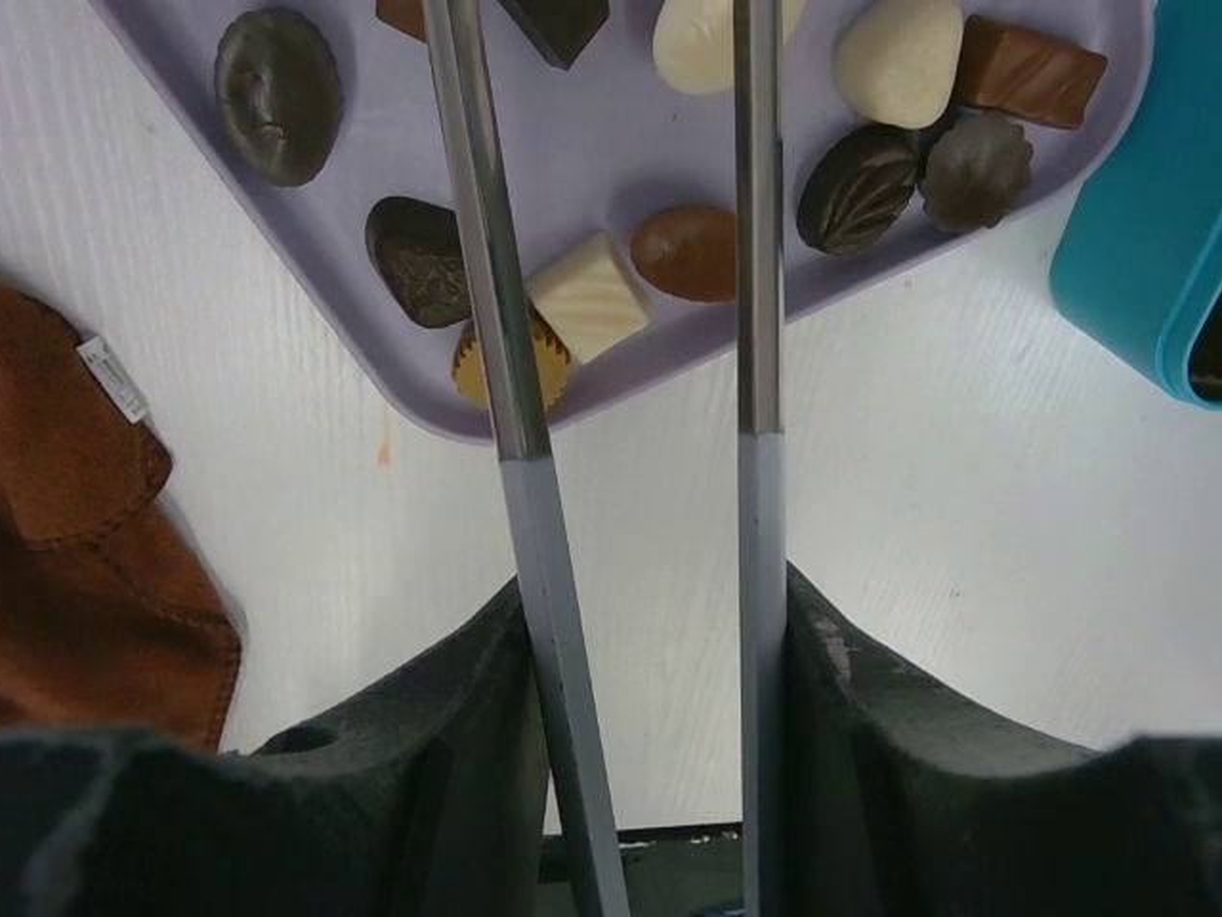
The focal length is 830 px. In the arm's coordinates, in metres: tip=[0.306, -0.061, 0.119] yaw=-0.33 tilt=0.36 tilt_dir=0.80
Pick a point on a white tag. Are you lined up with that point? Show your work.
White tag: pixel (100, 358)
Going straight down, the gripper lands at: (609, 357)
Error right in the image ≈ -0.133 m
Error up in the image ≈ 0.004 m
Image right, in the arm's axes = (cos(yaw), sin(yaw)) = (cos(-0.33), sin(-0.33)) = (0.946, -0.324)
Image up, in the arm's axes = (-sin(yaw), cos(yaw)) = (0.324, 0.946)
Move = error right × image right + error up × image up = -0.133 × (0.946, -0.324) + 0.004 × (0.324, 0.946) = (-0.125, 0.047) m
New position = tip + move = (0.306, -0.061) + (-0.125, 0.047) = (0.181, -0.014) m
Length of the move = √((-0.125)² + 0.047²) = 0.134 m
Lined up (within 0.02 m)? 0.134 ≥ 0.02, so no
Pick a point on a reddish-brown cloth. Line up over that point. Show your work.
Reddish-brown cloth: pixel (37, 619)
Going straight down, the gripper lands at: (609, 357)
Error right in the image ≈ -0.169 m
Error up in the image ≈ -0.067 m
Image right, in the arm's axes = (cos(yaw), sin(yaw)) = (cos(-0.33), sin(-0.33)) = (0.946, -0.324)
Image up, in the arm's axes = (-sin(yaw), cos(yaw)) = (0.324, 0.946)
Move = error right × image right + error up × image up = -0.169 × (0.946, -0.324) + (-0.067) × (0.324, 0.946) = (-0.182, -0.009) m
New position = tip + move = (0.306, -0.061) + (-0.182, -0.009) = (0.124, -0.070) m
Length of the move = √((-0.182)² + (-0.009)²) = 0.182 m
Lined up before moving (within 0.02 m)? 0.182 ≥ 0.02, so no
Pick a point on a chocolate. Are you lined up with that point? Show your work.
Chocolate: pixel (279, 90)
Going straight down, the gripper lands at: (609, 357)
Error right in the image ≈ -0.067 m
Error up in the image ≈ 0.070 m
Image right, in the arm's axes = (cos(yaw), sin(yaw)) = (cos(-0.33), sin(-0.33)) = (0.946, -0.324)
Image up, in the arm's axes = (-sin(yaw), cos(yaw)) = (0.324, 0.946)
Move = error right × image right + error up × image up = -0.067 × (0.946, -0.324) + 0.070 × (0.324, 0.946) = (-0.041, 0.088) m
New position = tip + move = (0.306, -0.061) + (-0.041, 0.088) = (0.265, 0.027) m
Length of the move = √((-0.041)² + 0.088²) = 0.097 m
Lined up (within 0.02 m)? 0.097 ≥ 0.02, so no
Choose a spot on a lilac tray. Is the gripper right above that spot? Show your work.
Lilac tray: pixel (615, 144)
Going straight down, the gripper lands at: (609, 357)
Error right in the image ≈ 0.005 m
Error up in the image ≈ 0.053 m
Image right, in the arm's axes = (cos(yaw), sin(yaw)) = (cos(-0.33), sin(-0.33)) = (0.946, -0.324)
Image up, in the arm's axes = (-sin(yaw), cos(yaw)) = (0.324, 0.946)
Move = error right × image right + error up × image up = 0.005 × (0.946, -0.324) + 0.053 × (0.324, 0.946) = (0.022, 0.049) m
New position = tip + move = (0.306, -0.061) + (0.022, 0.049) = (0.328, -0.012) m
Length of the move = √(0.022² + 0.049²) = 0.054 m
Lined up (within 0.02 m)? 0.054 ≥ 0.02, so no
